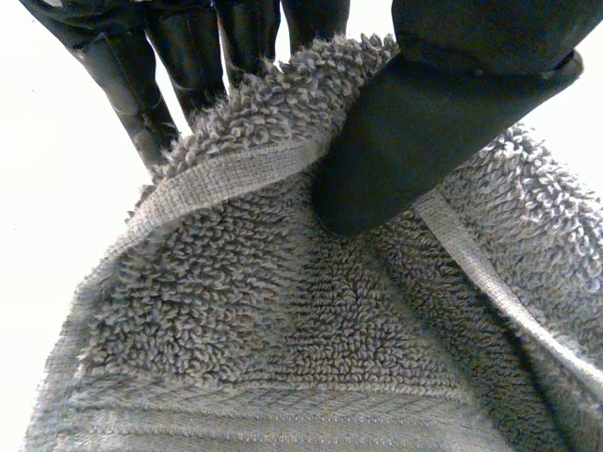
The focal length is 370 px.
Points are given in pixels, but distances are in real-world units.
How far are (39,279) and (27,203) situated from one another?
0.380ft

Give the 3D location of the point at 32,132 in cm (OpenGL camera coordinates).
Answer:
(-41.9, 15.1, -57.0)

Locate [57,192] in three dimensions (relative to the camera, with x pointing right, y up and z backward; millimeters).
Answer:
(-382, 57, -571)

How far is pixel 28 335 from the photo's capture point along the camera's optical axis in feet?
1.787

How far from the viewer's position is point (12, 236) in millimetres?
547

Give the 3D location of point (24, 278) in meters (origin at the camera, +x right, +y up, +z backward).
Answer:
(-0.416, -0.074, -0.548)

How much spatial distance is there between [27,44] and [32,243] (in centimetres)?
31.3

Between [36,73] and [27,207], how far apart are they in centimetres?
21.3

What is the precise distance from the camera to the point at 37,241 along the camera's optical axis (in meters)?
0.557

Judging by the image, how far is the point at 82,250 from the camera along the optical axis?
577 millimetres

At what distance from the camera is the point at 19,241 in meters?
0.549

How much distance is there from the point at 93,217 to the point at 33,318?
17.3 centimetres

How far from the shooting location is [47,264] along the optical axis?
0.559 meters

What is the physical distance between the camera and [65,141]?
0.582 m

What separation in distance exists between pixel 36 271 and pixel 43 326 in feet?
0.273

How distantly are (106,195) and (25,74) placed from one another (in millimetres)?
221

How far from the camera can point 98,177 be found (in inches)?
23.26

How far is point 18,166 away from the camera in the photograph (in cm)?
55.7
